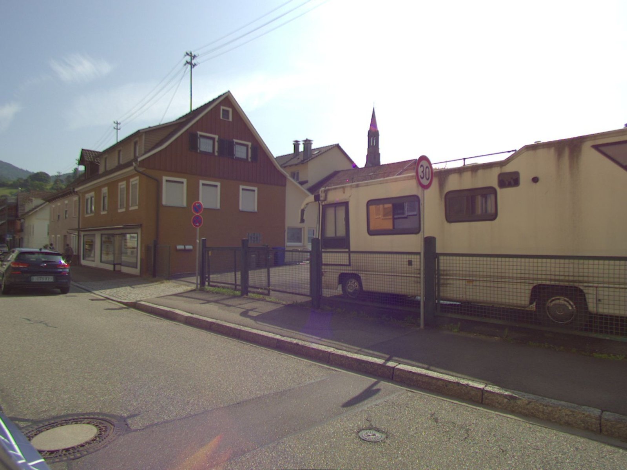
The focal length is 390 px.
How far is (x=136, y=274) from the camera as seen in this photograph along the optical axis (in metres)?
19.0

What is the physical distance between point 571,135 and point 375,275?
464cm

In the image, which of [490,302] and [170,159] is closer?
[490,302]

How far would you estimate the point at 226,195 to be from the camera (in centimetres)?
2142

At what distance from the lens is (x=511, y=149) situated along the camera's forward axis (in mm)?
6980

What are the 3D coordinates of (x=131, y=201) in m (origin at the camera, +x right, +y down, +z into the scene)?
(-9.23, -1.63, 19.86)

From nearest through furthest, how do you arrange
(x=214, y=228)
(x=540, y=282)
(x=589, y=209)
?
(x=589, y=209), (x=540, y=282), (x=214, y=228)

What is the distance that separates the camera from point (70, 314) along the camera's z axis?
8.92 metres

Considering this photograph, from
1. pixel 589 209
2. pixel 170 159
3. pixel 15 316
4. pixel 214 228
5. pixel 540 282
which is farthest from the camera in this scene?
pixel 214 228

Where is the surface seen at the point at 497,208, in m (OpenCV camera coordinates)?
(3.40, -0.47, 7.19)

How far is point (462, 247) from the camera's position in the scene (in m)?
7.62

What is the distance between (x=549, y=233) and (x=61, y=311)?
10423 millimetres

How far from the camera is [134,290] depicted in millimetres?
14245

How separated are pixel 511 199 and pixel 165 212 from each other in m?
16.2

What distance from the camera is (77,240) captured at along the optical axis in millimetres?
28223

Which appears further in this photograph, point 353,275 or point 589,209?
point 353,275

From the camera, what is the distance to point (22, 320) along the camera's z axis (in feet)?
25.8

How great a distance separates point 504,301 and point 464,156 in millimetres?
2747

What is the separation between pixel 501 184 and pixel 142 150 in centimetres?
1891

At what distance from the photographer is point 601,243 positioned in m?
6.06

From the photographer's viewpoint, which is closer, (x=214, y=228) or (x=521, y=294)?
(x=521, y=294)

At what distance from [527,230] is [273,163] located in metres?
18.3

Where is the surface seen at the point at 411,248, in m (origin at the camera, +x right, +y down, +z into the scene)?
(2.11, 0.28, 8.41)
